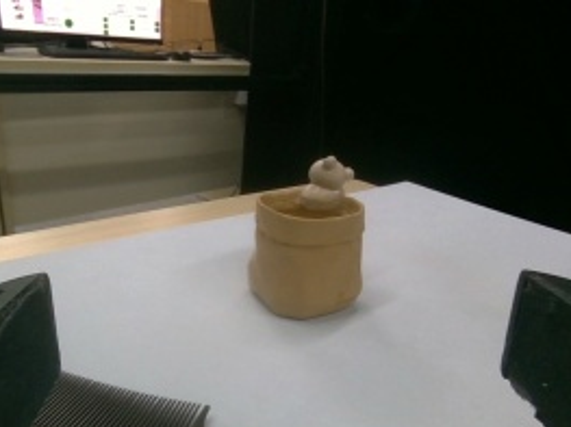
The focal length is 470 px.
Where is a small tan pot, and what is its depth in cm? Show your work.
Position in the image: (305, 265)
Edge pixels: (255, 252), (361, 256)
Size in pixels = √((361 − 255)² + (256 − 252)²) = 106 px
Actual size ≈ 7.6 cm
Distance from the camera = focal length × actual size ÷ size in pixels = 470 × 7.6 ÷ 106 = 33.7 cm
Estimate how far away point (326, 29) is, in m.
1.250
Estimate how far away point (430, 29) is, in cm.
102.5
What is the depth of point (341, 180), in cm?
34.4
